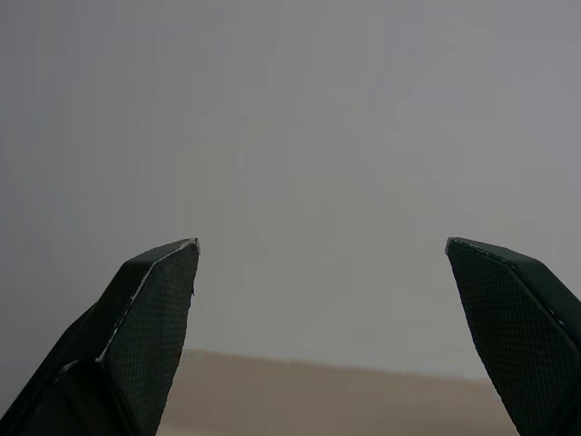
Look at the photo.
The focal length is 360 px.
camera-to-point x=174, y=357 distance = 8.2 centimetres
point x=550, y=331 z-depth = 6.1 centimetres
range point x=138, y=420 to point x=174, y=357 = 1.9 centimetres
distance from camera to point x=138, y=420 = 6.4 centimetres
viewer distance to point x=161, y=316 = 7.5 centimetres
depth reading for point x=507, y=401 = 7.5 centimetres
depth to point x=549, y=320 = 6.2 centimetres
